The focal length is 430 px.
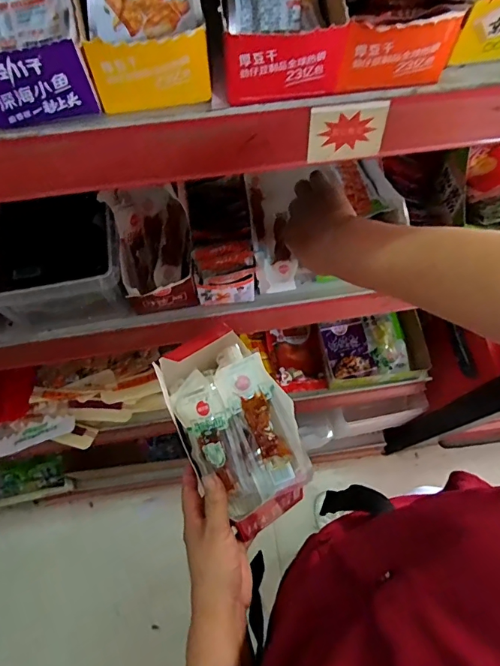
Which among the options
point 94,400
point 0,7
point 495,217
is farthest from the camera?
point 94,400

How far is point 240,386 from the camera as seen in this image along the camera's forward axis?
42.8 cm

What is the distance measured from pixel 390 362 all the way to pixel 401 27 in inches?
26.37

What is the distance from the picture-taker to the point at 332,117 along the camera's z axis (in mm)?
290

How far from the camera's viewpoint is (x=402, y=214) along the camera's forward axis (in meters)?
0.515

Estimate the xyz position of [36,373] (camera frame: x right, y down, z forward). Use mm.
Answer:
(-382, 72, 770)

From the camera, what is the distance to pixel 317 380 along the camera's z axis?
2.775 ft

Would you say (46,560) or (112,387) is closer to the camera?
(112,387)

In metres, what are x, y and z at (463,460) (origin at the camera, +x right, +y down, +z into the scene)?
(0.622, 0.373, 1.253)

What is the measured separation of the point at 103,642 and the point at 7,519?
45.4cm

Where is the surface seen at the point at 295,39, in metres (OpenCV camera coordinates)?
(0.027, -0.178, 0.260)

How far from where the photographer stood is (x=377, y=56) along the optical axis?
27.6 cm

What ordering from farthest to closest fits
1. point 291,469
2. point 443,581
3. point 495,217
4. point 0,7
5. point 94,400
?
point 94,400, point 495,217, point 291,469, point 0,7, point 443,581

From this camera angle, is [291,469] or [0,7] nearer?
[0,7]

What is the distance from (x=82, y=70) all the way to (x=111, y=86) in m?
0.018

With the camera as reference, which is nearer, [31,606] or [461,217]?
[461,217]

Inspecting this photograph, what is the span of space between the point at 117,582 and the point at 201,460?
1136 mm

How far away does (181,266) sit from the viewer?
53.9 centimetres

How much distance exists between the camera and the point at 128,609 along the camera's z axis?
128.1cm

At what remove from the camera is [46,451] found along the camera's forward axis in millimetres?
1043

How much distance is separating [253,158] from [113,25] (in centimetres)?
11.9

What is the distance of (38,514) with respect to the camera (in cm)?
124.8

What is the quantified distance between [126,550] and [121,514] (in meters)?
0.109
